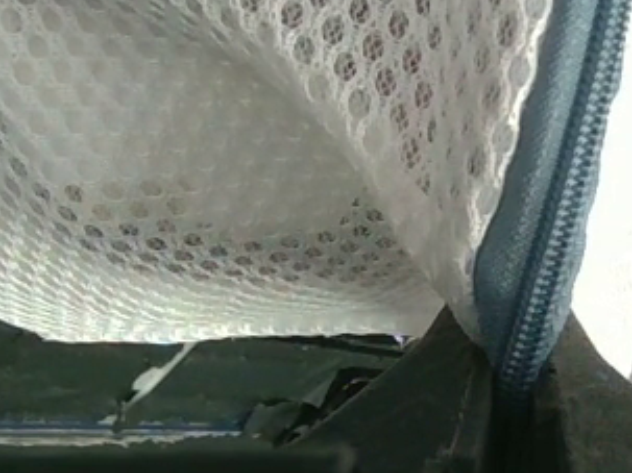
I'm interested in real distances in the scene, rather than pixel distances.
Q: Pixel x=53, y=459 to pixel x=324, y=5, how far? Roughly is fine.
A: They're about 4 inches apart.
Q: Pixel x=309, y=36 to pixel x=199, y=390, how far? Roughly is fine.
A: They're about 15 inches apart.
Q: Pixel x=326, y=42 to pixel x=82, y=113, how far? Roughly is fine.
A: They're about 2 inches apart.
